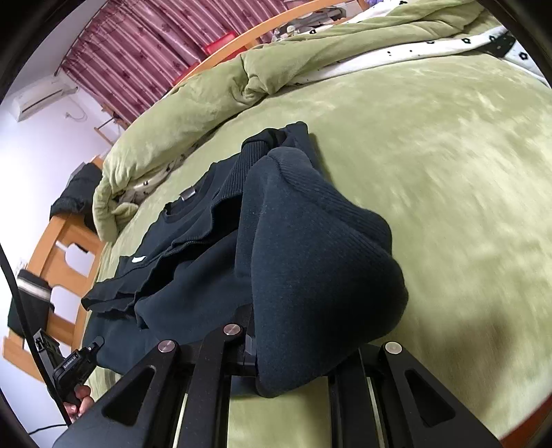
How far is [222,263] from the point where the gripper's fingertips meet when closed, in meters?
0.080

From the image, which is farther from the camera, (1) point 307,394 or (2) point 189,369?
(1) point 307,394

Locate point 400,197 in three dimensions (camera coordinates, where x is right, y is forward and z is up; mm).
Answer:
(101, 159, 32)

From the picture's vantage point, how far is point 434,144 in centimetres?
16.1

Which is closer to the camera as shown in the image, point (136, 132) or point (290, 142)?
point (290, 142)

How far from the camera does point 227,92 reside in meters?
0.520

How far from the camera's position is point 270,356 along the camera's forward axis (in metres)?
0.065

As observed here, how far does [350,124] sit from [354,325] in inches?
10.77

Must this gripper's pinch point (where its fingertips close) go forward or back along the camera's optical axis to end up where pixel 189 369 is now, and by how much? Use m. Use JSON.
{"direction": "back", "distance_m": 0.065}

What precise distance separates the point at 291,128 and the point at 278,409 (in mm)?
321

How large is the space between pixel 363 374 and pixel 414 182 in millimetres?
164

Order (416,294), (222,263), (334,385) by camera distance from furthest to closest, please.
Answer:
(222,263)
(416,294)
(334,385)

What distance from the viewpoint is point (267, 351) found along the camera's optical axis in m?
0.066

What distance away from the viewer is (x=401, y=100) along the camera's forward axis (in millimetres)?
223

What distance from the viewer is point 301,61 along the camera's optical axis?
0.386 metres

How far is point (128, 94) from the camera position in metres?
1.551

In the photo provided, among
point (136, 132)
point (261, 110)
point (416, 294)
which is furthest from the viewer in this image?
point (136, 132)

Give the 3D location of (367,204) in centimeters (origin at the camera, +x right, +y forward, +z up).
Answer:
(7.6, 17.5, 2.7)

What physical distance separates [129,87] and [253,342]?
2792mm

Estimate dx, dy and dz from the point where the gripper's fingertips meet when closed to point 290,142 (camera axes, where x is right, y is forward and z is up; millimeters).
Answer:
(12, 121, 153)

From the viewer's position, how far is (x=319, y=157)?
0.249m

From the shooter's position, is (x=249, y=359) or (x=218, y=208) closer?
(x=249, y=359)

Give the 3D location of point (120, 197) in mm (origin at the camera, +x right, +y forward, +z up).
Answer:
(-726, 754, 167)

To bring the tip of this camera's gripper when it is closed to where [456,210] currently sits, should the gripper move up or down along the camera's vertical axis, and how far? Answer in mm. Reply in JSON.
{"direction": "up", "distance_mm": 56}

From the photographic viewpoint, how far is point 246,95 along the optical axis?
539 mm

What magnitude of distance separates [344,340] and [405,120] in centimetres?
25.9

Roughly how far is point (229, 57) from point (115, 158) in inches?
26.44
